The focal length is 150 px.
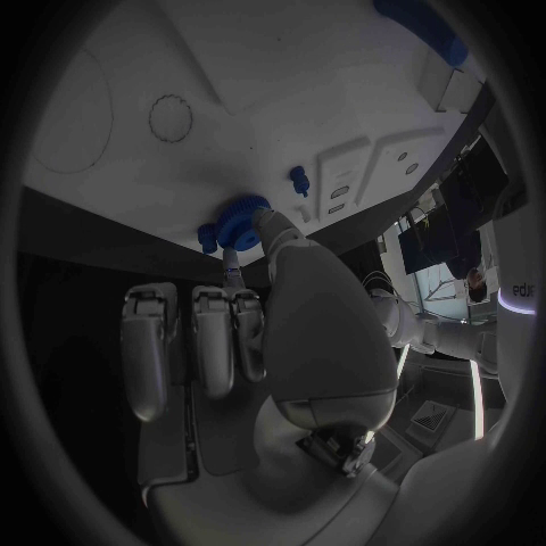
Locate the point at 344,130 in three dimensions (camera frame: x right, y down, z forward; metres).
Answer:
(0.059, -0.091, 0.093)

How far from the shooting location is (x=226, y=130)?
0.241 feet

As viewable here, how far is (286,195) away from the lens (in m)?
0.152

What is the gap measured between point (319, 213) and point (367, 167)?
0.082m

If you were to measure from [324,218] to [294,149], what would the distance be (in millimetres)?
133

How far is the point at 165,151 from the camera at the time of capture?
6.7 centimetres

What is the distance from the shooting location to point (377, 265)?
4.729 ft

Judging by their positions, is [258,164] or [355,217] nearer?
[258,164]

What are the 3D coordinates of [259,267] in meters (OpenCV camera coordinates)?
(-0.024, -0.010, 0.374)

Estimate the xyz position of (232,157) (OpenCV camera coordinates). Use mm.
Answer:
(-26, -64, 92)

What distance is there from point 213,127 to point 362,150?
4.88 inches

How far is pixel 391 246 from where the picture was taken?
258.2 cm

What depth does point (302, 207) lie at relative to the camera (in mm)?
181

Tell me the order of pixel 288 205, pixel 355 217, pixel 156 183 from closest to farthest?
pixel 156 183 → pixel 288 205 → pixel 355 217

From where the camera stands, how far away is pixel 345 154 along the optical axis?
10.8cm

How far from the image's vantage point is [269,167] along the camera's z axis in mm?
112

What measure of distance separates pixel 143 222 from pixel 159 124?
0.264 ft

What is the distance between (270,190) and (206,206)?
61 mm

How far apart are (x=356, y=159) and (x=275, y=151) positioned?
8.1cm

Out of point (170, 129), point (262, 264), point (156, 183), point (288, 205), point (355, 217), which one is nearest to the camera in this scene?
point (170, 129)

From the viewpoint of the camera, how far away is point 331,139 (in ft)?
0.326

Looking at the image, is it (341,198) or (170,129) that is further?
(341,198)

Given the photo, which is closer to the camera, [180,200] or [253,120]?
[253,120]
